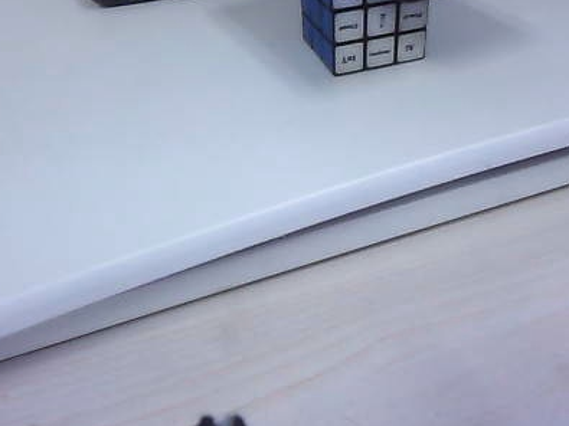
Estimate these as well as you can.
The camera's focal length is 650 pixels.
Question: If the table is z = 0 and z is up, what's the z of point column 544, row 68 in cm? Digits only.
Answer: 0.0

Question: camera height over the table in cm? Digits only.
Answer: 18.0

